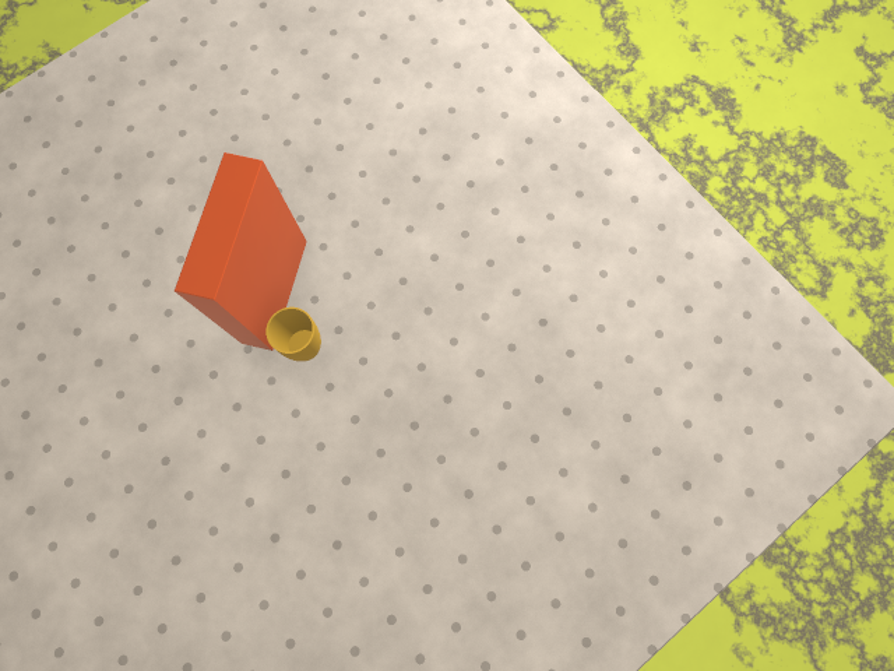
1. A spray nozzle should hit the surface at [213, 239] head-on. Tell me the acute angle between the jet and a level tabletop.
90 deg
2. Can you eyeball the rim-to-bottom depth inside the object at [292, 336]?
0.062 m
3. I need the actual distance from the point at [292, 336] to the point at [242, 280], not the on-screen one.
0.138 m
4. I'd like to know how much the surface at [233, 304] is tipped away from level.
90 deg
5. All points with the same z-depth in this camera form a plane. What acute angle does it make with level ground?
15 deg
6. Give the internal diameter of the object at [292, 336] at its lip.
0.045 m
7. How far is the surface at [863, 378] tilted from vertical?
90 deg
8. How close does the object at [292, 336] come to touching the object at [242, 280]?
0.008 m
